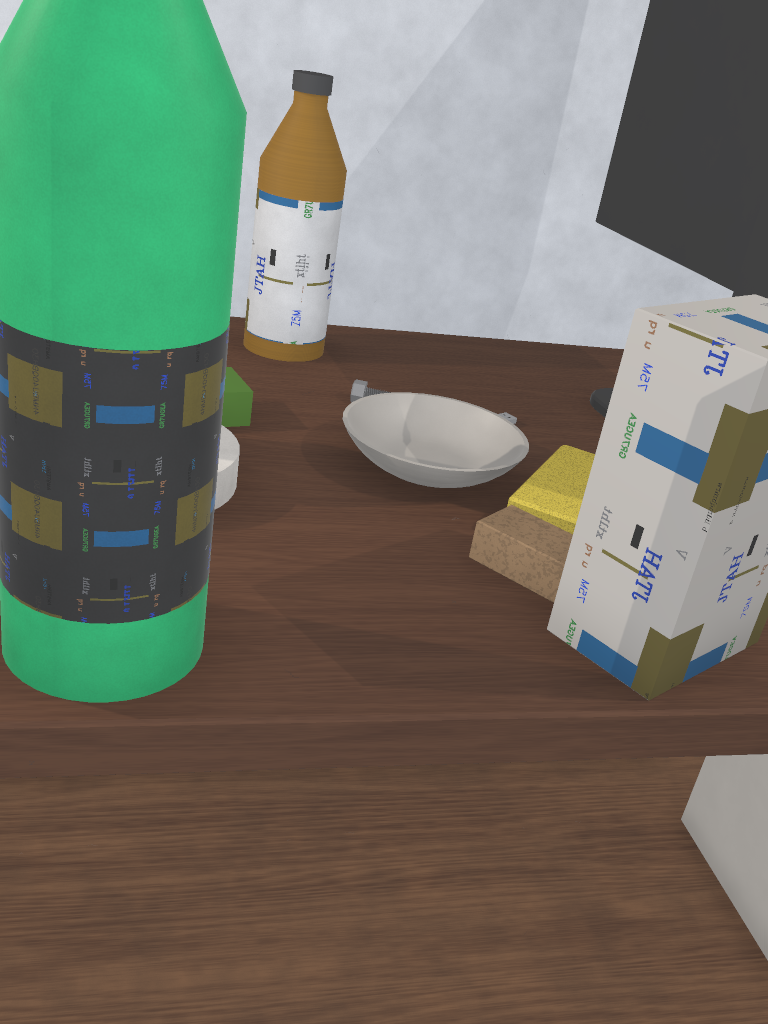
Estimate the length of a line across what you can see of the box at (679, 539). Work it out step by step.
Actual size ≈ 19.9 cm
Endpoints: (637, 692), (747, 295)
Apparent size = sqrt((747 - 637)^2 + (692 - 295)^2) = 412 px
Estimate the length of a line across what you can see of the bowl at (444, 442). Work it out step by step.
Actual size ≈ 11.8 cm
Endpoints: (344, 423), (522, 458)
Apparent size = sqrt((522 - 344)^2 + (458 - 423)^2) = 181 px
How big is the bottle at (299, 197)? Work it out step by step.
Actual size ≈ 21.7 cm
Endpoints: (279, 359), (315, 72)
Apparent size = sqrt((315 - 279)^2 + (359 - 72)^2) = 289 px
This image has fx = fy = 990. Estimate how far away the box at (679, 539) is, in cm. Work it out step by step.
Distance = focal length * actual size / apparent size = 990 * 19.9 / 412 = 47.8 cm
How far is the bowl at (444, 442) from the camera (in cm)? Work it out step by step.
Distance = focal length * actual size / apparent size = 990 * 11.8 / 181 = 64.5 cm
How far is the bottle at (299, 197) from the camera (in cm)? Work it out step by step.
Distance = focal length * actual size / apparent size = 990 * 21.7 / 289 = 74.3 cm
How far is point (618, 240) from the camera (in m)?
1.077
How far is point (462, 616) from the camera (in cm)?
51.3
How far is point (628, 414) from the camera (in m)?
0.448
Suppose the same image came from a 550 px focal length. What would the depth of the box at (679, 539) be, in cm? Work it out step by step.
Distance = focal length * actual size / apparent size = 550 * 19.9 / 412 = 26.6 cm
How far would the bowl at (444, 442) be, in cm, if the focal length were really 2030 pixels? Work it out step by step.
Distance = focal length * actual size / apparent size = 2030 * 11.8 / 181 = 132.3 cm
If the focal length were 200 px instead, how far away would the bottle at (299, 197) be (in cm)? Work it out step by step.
Distance = focal length * actual size / apparent size = 200 * 21.7 / 289 = 15.0 cm
